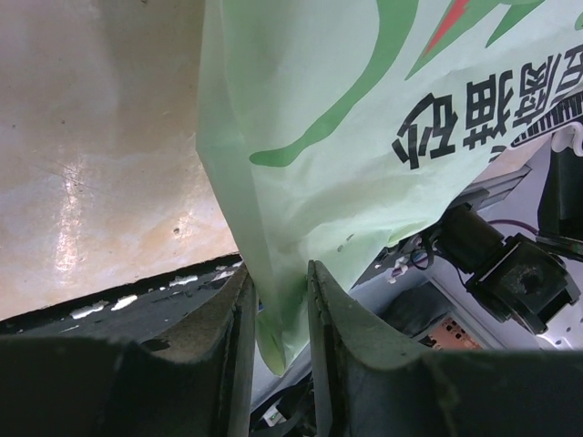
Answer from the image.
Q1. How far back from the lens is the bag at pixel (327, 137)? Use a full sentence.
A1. Relative to the camera, the bag at pixel (327, 137) sits at a depth of 12.7 cm.

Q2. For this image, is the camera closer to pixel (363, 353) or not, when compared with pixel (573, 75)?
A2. Yes

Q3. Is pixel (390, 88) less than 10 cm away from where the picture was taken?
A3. No

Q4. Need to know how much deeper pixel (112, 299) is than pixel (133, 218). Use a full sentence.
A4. From the viewpoint, pixel (112, 299) is farther than pixel (133, 218) by approximately 2.8 cm.

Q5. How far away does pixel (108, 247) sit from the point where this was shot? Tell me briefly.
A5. Pixel (108, 247) sits 14.9 cm from the camera.

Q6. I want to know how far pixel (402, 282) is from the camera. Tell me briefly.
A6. The camera depth at pixel (402, 282) is 62.7 cm.

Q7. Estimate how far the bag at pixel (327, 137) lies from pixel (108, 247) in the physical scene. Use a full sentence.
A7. A string stretched from pixel (108, 247) to the bag at pixel (327, 137) would measure 9.3 cm.

